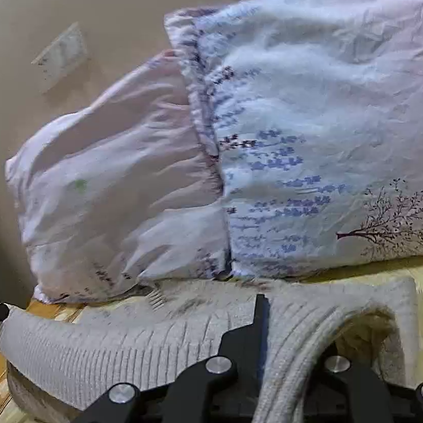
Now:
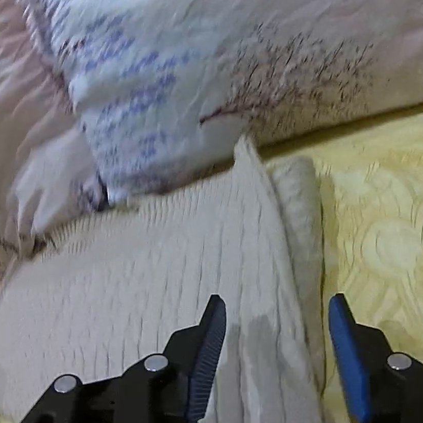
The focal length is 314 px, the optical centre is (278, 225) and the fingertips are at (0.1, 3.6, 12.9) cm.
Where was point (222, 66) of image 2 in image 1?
[366, 202]
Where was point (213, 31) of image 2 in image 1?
[365, 174]
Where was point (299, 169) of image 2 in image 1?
[409, 285]
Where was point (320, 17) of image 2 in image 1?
out of view
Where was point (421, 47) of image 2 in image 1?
out of view
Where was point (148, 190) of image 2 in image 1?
[276, 275]
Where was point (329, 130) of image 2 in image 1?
[422, 258]
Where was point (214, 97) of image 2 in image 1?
[353, 221]
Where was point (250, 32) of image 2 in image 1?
[390, 182]
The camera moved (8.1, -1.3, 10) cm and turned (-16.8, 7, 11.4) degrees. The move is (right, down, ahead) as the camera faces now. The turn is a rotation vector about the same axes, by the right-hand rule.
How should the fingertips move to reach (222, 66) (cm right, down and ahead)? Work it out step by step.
Same point in image 1: (366, 202)
Lens distortion: too large to triangulate
Estimated depth: about 21.2 cm
Right of the camera: about -4.2 cm
Down from the camera: about -12.1 cm
Offset = (right, down, depth) - fingertips = (-4.2, -12.1, 21.2) - (0.1, 3.6, 12.9) = (-4.3, -15.7, 8.3) cm
Is that point where the fingertips would close? no
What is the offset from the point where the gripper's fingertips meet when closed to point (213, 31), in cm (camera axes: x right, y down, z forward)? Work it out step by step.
Same point in image 1: (365, 174)
Lens distortion: too large to triangulate
Estimated depth: about 19.6 cm
Right of the camera: about -4.8 cm
Down from the camera: about -14.3 cm
Offset = (right, down, depth) - fingertips = (-4.8, -14.3, 19.6) - (0.1, 3.6, 12.9) = (-4.9, -17.9, 6.7) cm
Is that point where the fingertips would close? no
